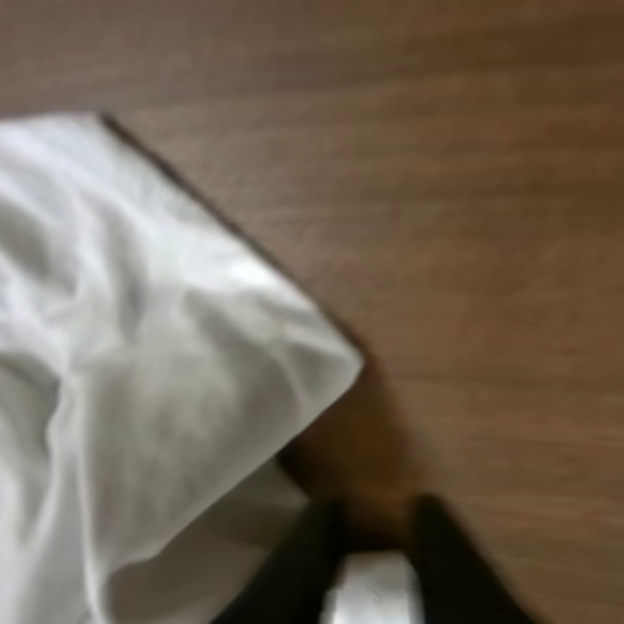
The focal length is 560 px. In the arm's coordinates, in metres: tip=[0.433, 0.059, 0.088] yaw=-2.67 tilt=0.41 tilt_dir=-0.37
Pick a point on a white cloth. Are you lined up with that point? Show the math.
White cloth: pixel (82, 363)
Spot straight below the gripper: (460, 377)
Gap right in the image ≈ -0.159 m
Gap up in the image ≈ -0.006 m (measured parallel to the ground, though from here the point appears above the landing spot)
Image right, in the arm's axes = (cos(yaw), sin(yaw)) = (cos(-2.67), sin(-2.67)) = (-0.891, -0.454)
Image up, in the arm's axes = (-sin(yaw), cos(yaw)) = (0.454, -0.891)
Move = gap right × image right + gap up × image up = -0.159 × (-0.891, -0.454) + (-0.006) × (0.454, -0.891) = (0.139, 0.078) m
Target = tip + move = (0.433, 0.059) + (0.139, 0.078) = (0.572, 0.137) m
Length of the move = √(0.139² + 0.078²) = 0.159 m
Lined up (within 0.02 m)? 0.159 ≥ 0.02, so no
